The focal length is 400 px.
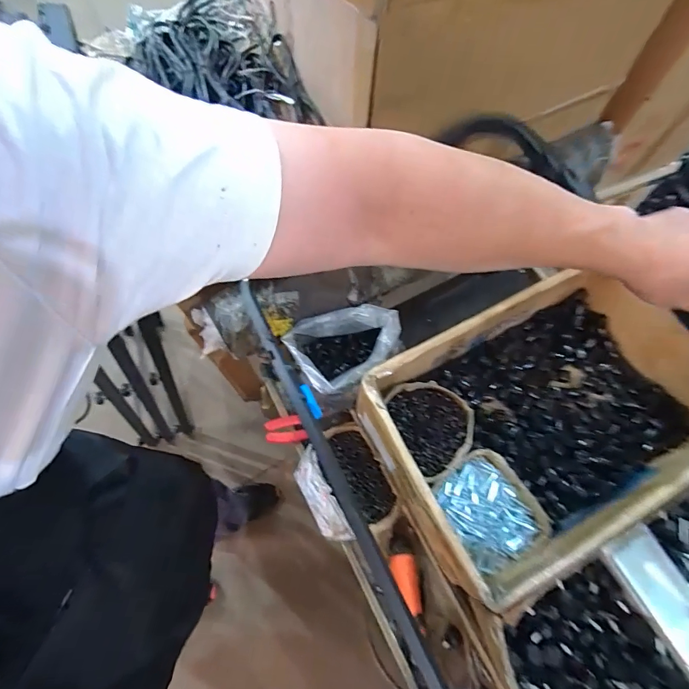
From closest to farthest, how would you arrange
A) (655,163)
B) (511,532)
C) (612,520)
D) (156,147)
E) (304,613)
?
(156,147) → (612,520) → (511,532) → (655,163) → (304,613)

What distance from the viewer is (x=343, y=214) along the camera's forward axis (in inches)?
10.26

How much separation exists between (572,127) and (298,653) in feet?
4.80

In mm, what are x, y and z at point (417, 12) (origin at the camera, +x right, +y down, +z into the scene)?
(84, -383, 460)

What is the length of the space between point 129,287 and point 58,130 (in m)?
0.07

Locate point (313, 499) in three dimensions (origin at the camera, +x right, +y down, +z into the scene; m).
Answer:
(-0.051, 0.257, 0.663)

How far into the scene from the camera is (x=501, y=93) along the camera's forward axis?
60.2 cm

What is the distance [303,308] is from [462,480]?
14.99 inches

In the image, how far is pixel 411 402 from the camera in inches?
27.43

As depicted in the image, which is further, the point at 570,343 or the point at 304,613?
the point at 304,613

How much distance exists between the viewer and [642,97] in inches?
29.24

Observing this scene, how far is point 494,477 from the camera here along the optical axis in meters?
0.65

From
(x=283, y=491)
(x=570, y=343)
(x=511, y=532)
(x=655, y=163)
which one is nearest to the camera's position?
(x=511, y=532)

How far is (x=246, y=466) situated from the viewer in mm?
1371

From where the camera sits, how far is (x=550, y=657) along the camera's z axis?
57.4cm

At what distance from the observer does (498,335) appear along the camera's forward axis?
0.78 metres

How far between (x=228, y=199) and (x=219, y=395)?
4.454 ft

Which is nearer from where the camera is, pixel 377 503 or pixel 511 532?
pixel 511 532

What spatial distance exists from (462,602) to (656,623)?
10.51 inches

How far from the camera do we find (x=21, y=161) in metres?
0.14

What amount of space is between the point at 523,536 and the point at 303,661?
0.89m

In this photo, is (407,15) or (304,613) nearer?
(407,15)

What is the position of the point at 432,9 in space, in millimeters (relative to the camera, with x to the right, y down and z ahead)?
(101, -385, 457)
